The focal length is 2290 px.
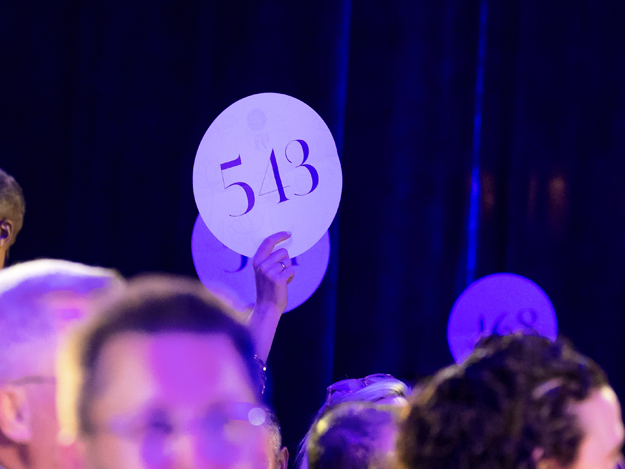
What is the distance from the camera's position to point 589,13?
371 inches

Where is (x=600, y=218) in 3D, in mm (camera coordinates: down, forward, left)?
(-66, 9367, -1179)

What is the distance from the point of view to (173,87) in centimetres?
884

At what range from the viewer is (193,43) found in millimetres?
8883

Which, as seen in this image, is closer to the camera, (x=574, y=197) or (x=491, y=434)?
(x=491, y=434)

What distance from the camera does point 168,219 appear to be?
879 centimetres

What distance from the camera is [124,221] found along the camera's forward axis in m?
8.77

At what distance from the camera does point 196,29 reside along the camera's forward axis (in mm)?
8899

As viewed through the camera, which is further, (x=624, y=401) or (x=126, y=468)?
(x=624, y=401)

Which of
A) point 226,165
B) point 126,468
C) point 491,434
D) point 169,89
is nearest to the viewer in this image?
point 126,468

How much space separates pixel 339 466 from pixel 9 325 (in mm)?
1872

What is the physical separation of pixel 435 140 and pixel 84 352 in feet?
23.3

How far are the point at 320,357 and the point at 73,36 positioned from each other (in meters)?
1.55

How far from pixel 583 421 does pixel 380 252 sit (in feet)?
19.8

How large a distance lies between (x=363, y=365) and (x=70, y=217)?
128cm

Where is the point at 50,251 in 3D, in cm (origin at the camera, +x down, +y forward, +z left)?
(7, 876, 100)

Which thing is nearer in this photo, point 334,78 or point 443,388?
point 443,388

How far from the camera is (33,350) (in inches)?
105

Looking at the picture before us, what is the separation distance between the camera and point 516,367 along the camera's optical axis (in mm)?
2963

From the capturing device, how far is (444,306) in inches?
356

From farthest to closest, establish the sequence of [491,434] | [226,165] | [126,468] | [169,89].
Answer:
[169,89]
[226,165]
[491,434]
[126,468]

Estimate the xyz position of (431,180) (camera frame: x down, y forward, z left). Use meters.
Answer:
(-0.22, 9.13, -0.47)

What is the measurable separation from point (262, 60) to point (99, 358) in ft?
22.5
